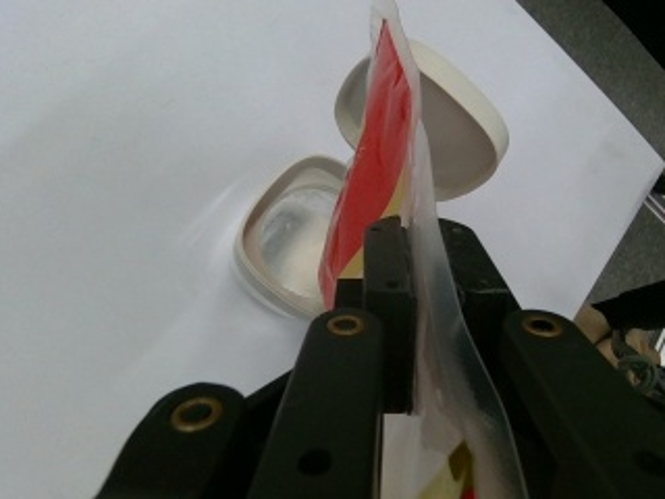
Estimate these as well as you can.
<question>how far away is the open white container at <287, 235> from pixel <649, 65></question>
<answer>139.3 centimeters</answer>
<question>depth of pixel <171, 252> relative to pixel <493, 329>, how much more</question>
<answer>22.3 centimeters</answer>
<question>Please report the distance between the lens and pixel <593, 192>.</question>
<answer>39.0 centimeters</answer>
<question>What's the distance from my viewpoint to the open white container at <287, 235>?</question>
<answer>32.3 centimeters</answer>
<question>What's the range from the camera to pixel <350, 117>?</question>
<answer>21.8 centimeters</answer>
